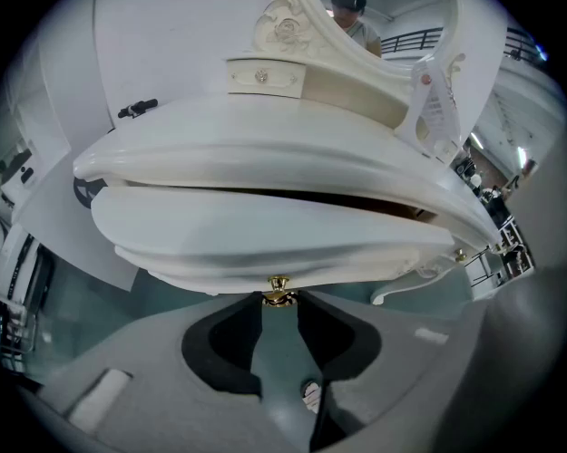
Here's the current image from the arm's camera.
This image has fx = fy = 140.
Need depth of the drawer at (267, 239) from the camera.
99 mm

Checking: how far is the spot at pixel (264, 148) from my camera right now?
85 mm

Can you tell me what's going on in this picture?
A gripper with black fingers is at the gold knob of a slightly open drawer in an ornate white dressing table with a mirror, in a large room.

Depth of the spot at pixel (343, 166) from the viewer?
74 mm

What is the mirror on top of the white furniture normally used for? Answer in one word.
Reflection

Find the distance between the small brass knob at (278, 286) and the camera.
114 mm

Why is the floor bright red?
It isn't red; it's a grey-green colour.

